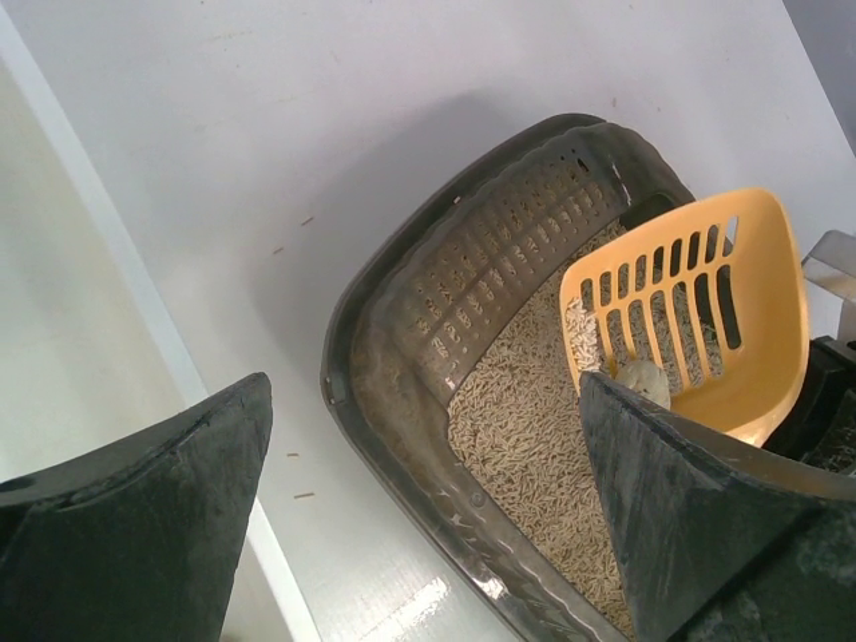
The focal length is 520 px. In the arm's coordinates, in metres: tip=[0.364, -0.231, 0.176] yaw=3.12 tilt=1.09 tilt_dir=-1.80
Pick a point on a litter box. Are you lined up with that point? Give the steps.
Litter box: pixel (423, 310)
Going straight down, the gripper lands at: (346, 397)
Gap right in the picture ≈ 0.034 m
Gap up in the picture ≈ 0.042 m
Picture right, in the arm's axes = (cos(yaw), sin(yaw)) = (cos(3.12), sin(3.12)) = (-1.000, 0.022)
Picture up, in the arm's axes = (-sin(yaw), cos(yaw)) = (-0.022, -1.000)
Move = gap right × picture right + gap up × picture up = 0.034 × (-1.000, 0.022) + 0.042 × (-0.022, -1.000) = (-0.035, -0.041) m
Target = tip + move = (0.364, -0.231) + (-0.035, -0.041) = (0.329, -0.272) m
Length of the move = √((-0.035)² + (-0.041)²) = 0.054 m
Lined up (within 0.02 m)? 0.054 ≥ 0.02, so no
